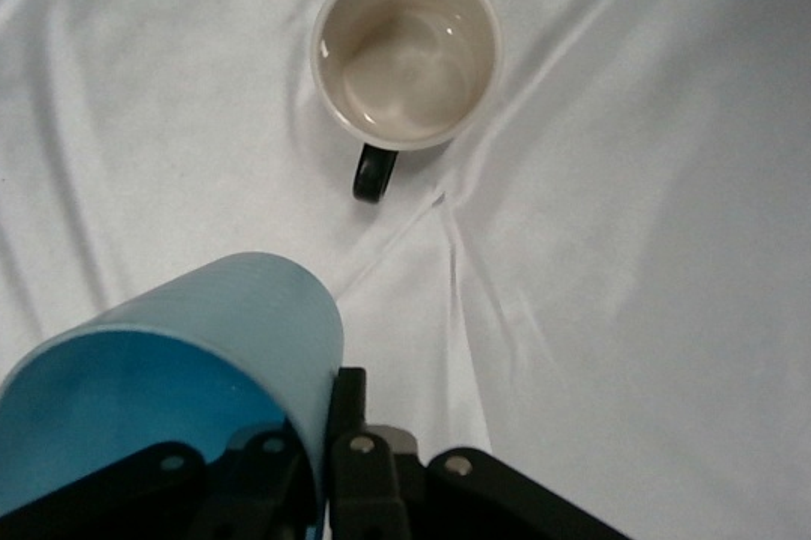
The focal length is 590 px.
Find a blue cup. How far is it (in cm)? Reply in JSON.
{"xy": [232, 348], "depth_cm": 12.2}
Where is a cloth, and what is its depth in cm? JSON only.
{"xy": [590, 292], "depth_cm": 36.6}
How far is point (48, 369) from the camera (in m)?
0.148
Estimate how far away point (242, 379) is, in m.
0.209
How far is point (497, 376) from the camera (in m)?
0.375
